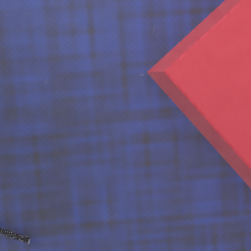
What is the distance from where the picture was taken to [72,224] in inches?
9.72

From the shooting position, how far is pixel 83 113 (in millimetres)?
241

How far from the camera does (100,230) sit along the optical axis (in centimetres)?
24.8

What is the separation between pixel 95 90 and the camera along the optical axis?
241mm

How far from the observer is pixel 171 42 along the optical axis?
0.792 feet

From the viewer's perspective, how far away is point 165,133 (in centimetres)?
24.6

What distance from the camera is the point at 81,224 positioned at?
24.7cm
